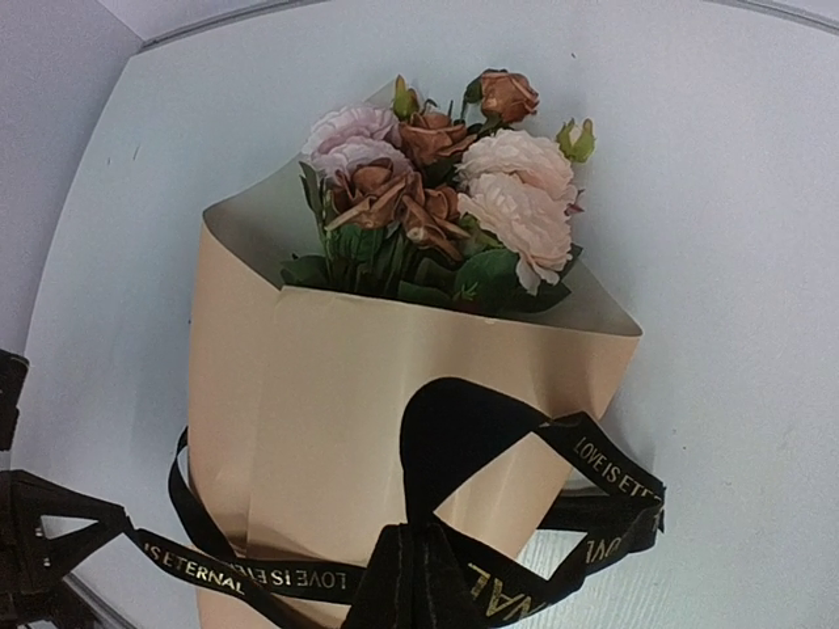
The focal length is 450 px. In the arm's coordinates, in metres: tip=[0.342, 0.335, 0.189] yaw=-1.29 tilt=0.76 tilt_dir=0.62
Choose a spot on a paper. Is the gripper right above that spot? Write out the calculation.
Paper: pixel (329, 395)
Where the gripper would land: (496, 473)
Error right in the image ≈ -0.088 m
Error up in the image ≈ 0.044 m
Image right, in the arm's axes = (cos(yaw), sin(yaw)) = (cos(-1.29), sin(-1.29)) = (0.277, -0.961)
Image up, in the arm's axes = (-sin(yaw), cos(yaw)) = (0.961, 0.277)
Move = error right * image right + error up * image up = -0.088 * (0.277, -0.961) + 0.044 * (0.961, 0.277) = (0.018, 0.097) m
Target = tip + move = (0.342, 0.335) + (0.018, 0.097) = (0.360, 0.432) m
Length of the move = sqrt(0.018^2 + 0.097^2) = 0.099 m
Lined up (within 0.02 m)? 0.099 >= 0.02, so no
